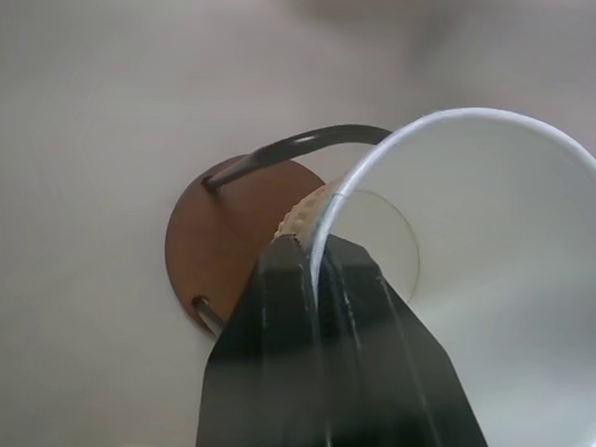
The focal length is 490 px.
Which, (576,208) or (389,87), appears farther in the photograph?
(389,87)

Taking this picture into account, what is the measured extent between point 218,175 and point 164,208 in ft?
0.116

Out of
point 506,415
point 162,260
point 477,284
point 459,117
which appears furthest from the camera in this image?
point 162,260

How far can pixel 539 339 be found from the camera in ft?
0.375

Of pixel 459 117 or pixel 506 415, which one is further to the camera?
pixel 506 415

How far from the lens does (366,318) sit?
0.068m

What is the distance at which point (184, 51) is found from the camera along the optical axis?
267 millimetres

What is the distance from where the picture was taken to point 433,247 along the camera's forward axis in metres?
0.153

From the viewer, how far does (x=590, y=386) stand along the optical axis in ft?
0.337

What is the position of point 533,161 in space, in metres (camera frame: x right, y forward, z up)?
(0.045, 0.097, 0.012)

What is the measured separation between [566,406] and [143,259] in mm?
208

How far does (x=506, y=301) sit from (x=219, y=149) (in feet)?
0.607

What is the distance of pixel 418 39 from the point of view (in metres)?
0.318

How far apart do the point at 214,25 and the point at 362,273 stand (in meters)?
0.239

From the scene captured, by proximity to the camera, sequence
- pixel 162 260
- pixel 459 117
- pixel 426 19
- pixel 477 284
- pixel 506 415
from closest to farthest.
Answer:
pixel 459 117 < pixel 506 415 < pixel 477 284 < pixel 162 260 < pixel 426 19

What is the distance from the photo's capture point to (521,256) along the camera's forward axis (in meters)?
0.121

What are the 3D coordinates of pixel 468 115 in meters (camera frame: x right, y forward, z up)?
(0.029, 0.084, 0.018)

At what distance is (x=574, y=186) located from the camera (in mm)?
98

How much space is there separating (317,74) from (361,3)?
57 millimetres

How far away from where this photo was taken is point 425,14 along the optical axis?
321 millimetres

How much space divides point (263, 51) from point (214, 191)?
0.290ft

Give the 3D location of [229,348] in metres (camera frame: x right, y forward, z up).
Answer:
(-0.009, 0.066, -0.017)
